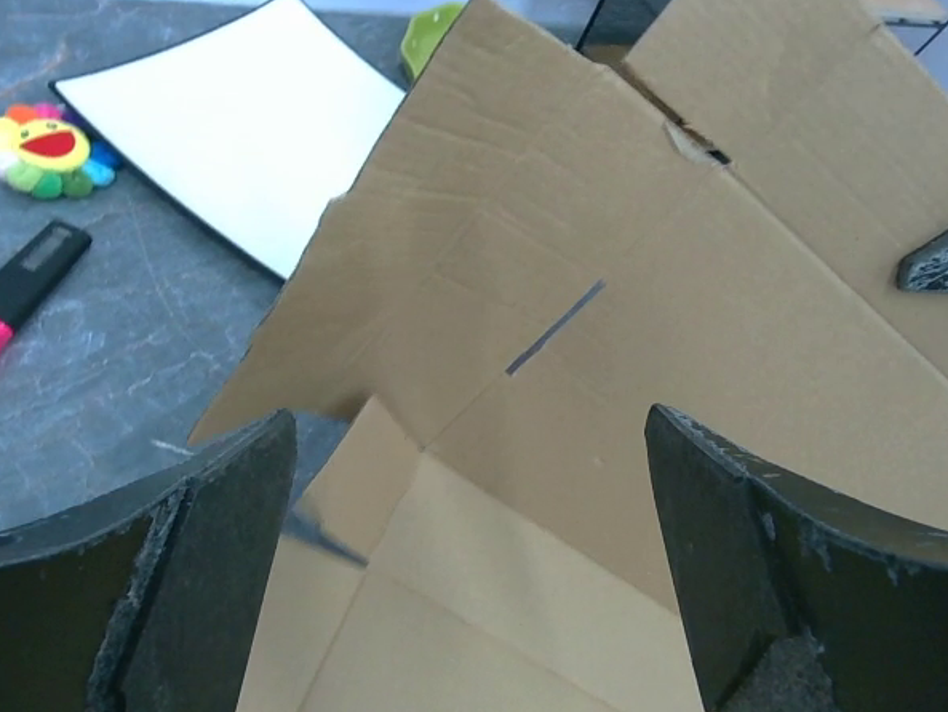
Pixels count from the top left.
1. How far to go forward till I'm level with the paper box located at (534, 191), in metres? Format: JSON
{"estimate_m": 0.102}
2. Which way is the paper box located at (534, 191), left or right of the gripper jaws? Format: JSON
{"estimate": "right"}
